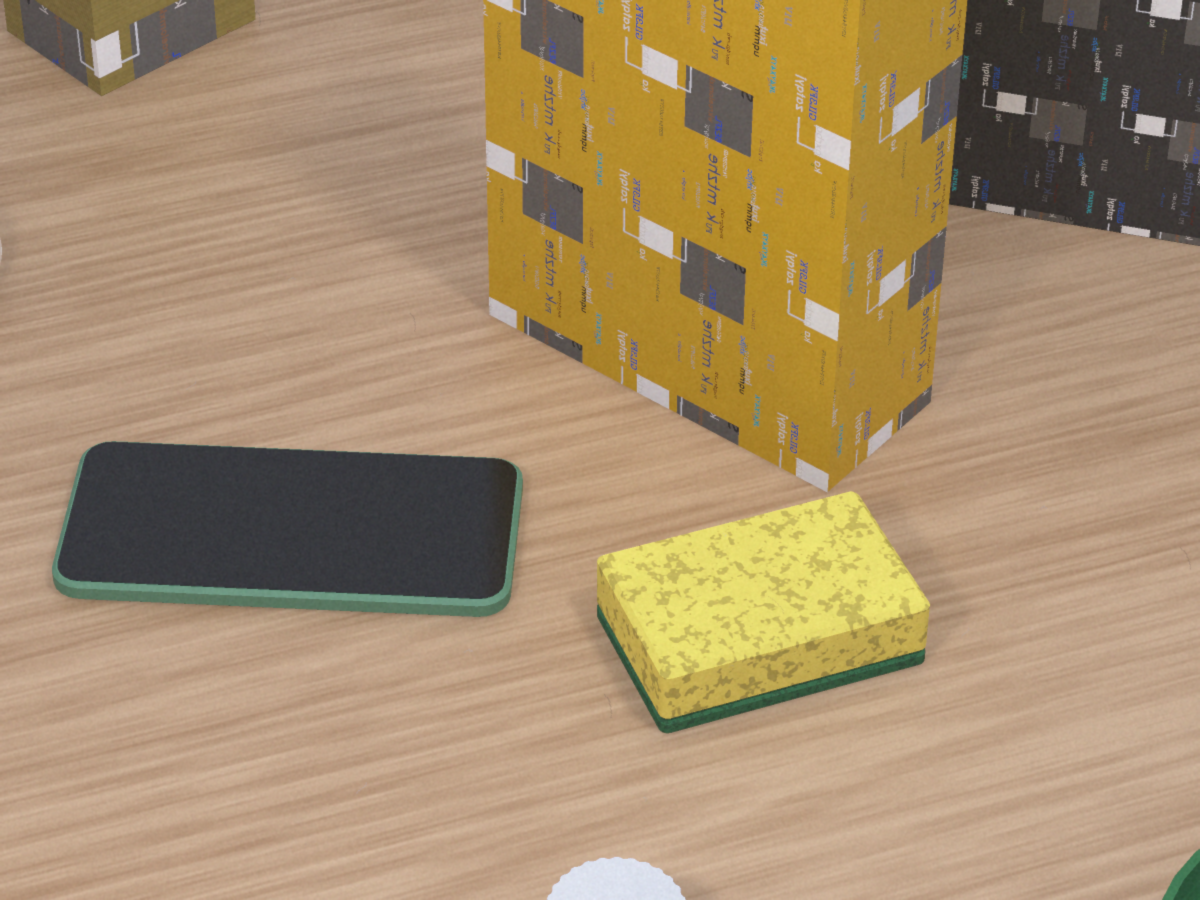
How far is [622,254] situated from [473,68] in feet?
0.723

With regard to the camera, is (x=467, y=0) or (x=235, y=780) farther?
(x=467, y=0)

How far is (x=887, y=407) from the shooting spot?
4.054 ft

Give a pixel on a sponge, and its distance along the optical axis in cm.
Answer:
[761,611], 114.0 cm

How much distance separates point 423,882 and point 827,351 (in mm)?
239

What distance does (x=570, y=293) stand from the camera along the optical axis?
1262 millimetres

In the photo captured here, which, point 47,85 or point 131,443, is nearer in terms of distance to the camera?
point 131,443

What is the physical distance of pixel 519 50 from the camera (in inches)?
47.57

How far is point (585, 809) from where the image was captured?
111.1 cm

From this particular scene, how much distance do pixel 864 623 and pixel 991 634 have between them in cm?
5.8

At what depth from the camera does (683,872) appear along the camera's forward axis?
1.091 metres

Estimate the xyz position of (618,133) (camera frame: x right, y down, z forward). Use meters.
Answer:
(0.006, -0.110, 1.197)

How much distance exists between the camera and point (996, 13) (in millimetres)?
1291

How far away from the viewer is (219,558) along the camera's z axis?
118.7 cm

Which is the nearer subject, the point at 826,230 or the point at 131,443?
the point at 826,230

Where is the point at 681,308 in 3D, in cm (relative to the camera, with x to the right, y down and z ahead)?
(2.9, -5.0, 122.5)

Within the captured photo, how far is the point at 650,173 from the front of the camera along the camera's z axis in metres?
1.197

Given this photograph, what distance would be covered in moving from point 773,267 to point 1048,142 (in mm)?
189
